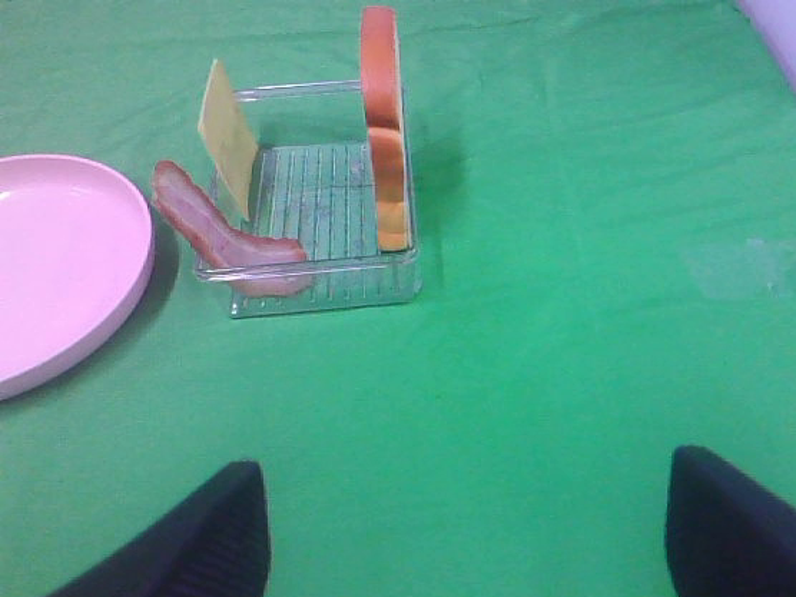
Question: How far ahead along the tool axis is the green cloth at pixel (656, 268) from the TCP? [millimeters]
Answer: 350 millimeters

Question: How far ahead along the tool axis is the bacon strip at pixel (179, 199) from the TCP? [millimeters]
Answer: 313 millimeters

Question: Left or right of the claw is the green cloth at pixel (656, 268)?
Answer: right

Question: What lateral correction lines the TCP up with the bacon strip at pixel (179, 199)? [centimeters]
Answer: 15.4 centimeters left

